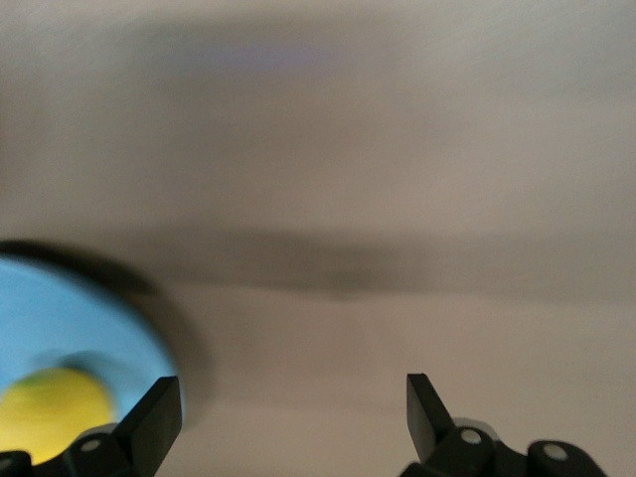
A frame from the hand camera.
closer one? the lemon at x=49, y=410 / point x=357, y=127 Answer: point x=357, y=127
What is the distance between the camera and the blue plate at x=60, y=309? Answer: approximately 26.1 cm
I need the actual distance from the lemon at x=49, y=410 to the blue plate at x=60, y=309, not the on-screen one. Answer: approximately 6.7 cm
